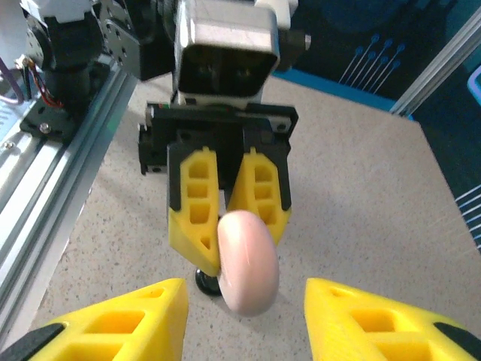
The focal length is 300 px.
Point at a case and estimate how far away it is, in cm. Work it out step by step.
Pixel: (246, 263)
Edges: (247, 211), (249, 316)
Size in the image = √((249 - 247)² + (316 - 211)²) = 105 px
Actual size ≈ 4.7 cm
Distance from the camera = focal length · actual size / size in the image = 300 · 4.7 / 105 = 13.4 cm
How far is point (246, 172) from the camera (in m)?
0.163
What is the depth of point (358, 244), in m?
0.488
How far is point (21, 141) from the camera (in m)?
0.415
